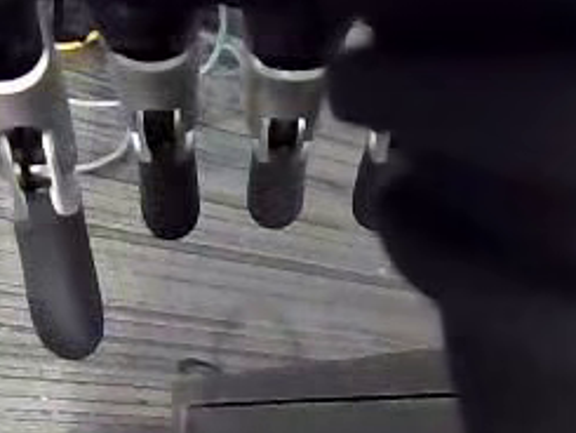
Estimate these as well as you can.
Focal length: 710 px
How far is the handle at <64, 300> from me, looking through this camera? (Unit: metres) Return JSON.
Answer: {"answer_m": 0.145}
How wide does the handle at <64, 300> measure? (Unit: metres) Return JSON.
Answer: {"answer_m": 0.015}
